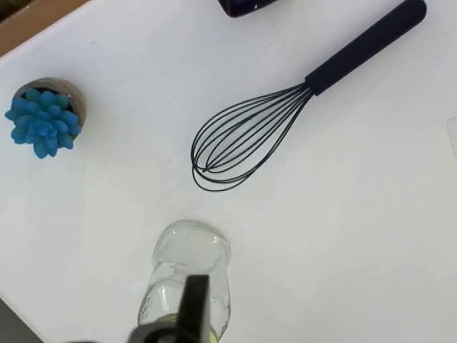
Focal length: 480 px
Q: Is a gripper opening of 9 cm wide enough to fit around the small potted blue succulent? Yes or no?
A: Yes
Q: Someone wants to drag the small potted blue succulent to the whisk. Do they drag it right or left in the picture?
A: Right
